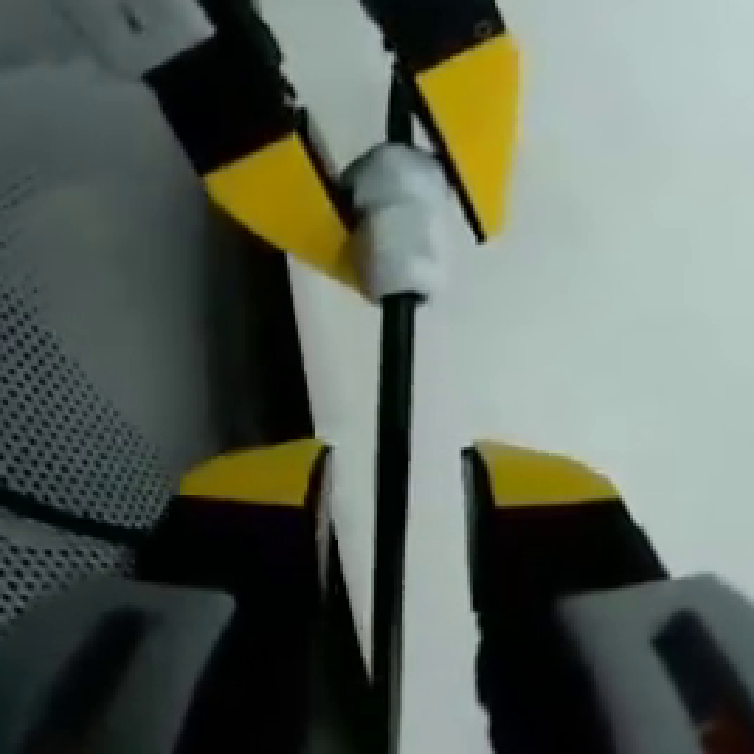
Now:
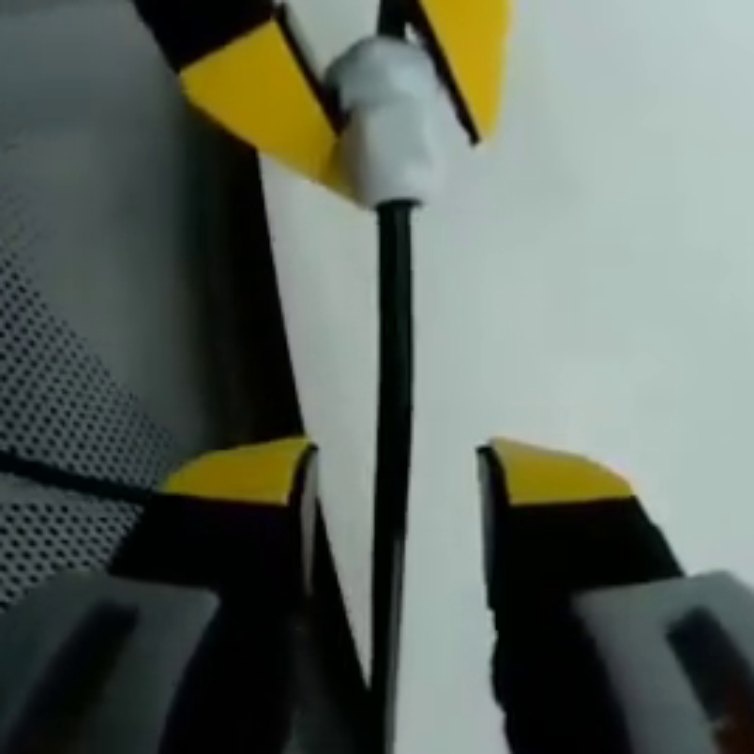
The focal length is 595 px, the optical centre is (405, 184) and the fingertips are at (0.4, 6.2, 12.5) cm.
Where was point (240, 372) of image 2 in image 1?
[248, 415]
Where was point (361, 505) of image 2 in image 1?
[364, 535]
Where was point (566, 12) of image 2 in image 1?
[578, 78]
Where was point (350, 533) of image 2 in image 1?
[355, 560]
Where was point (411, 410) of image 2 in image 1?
[407, 461]
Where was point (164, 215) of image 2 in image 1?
[178, 264]
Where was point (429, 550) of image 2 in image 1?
[422, 577]
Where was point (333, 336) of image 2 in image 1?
[340, 386]
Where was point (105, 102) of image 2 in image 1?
[121, 154]
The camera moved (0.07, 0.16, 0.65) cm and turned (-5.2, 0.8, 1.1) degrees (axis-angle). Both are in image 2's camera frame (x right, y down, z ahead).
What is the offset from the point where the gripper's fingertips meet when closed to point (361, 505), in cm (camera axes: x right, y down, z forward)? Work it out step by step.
Match in image 1: (364, 535)
Lens distortion: too large to triangulate
Estimated depth ≈ 17.1 cm
Right of the camera ≈ -1.4 cm
Down from the camera ≈ 10.3 cm
From the fingertips = (right, down, depth) - fingertips = (-1.4, 10.3, 17.1) - (0.4, 6.2, 12.5) = (-1.8, 4.1, 4.6) cm
If I closed now, would that point be between the fingertips? no
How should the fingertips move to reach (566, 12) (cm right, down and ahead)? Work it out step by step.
Match in image 1: (578, 78)
Lens distortion: small
Without the rotation = (578, 78) rotated by (5.2, -0.8, -1.1) degrees = (570, 18)
Shift in y = 18 - 12 = 6 px, too small to triangulate
Estimated depth ≈ 29.0 cm
Right of the camera ≈ 8.3 cm
Down from the camera ≈ -8.9 cm
From the fingertips = (right, down, depth) - fingertips = (8.3, -8.9, 29.0) - (0.4, 6.2, 12.5) = (7.9, -15.1, 16.5) cm
If I closed now, would that point be between the fingertips? no
